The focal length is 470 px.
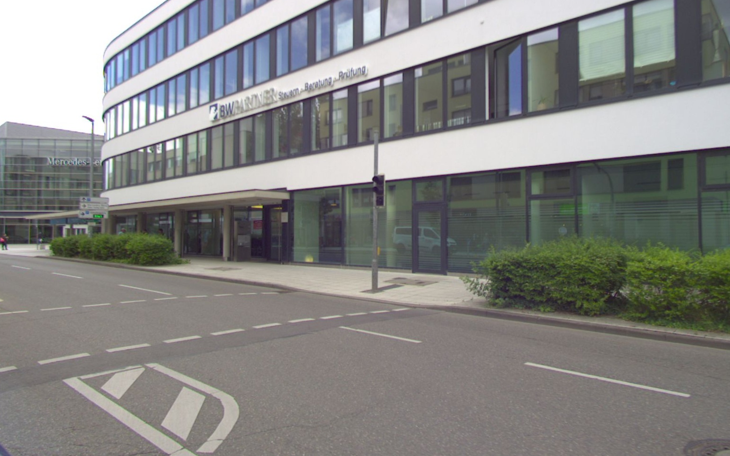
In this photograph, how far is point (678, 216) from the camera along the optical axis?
36.1ft

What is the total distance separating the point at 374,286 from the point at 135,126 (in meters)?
27.1

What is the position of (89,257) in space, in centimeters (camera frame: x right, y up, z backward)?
(-1520, -158, -2600)

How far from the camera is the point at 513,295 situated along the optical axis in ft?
31.8

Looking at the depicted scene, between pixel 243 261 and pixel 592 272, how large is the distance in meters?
18.1

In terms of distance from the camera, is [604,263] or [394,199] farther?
[394,199]

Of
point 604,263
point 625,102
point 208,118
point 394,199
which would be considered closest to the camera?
point 604,263

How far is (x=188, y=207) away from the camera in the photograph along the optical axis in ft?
87.0

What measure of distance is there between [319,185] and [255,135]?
10078 millimetres

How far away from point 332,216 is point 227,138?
25.4 m

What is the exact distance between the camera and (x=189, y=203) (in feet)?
77.9

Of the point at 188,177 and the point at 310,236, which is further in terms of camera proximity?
the point at 310,236

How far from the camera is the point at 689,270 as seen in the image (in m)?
7.64

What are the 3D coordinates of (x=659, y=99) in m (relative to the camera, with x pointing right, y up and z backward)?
(6.97, 2.96, -11.09)

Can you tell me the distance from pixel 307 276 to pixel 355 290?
3555 mm

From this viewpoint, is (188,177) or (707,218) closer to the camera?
(707,218)

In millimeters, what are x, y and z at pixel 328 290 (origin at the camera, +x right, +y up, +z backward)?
(-978, -1626, -12636)

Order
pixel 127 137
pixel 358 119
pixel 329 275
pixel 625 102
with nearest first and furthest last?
1. pixel 625 102
2. pixel 329 275
3. pixel 358 119
4. pixel 127 137

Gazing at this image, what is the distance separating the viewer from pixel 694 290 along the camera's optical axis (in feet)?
24.9

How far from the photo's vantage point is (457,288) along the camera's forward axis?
40.2ft

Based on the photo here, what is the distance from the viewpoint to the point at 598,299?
872 cm

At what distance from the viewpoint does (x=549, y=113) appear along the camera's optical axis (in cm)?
1282

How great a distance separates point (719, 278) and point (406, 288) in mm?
6926
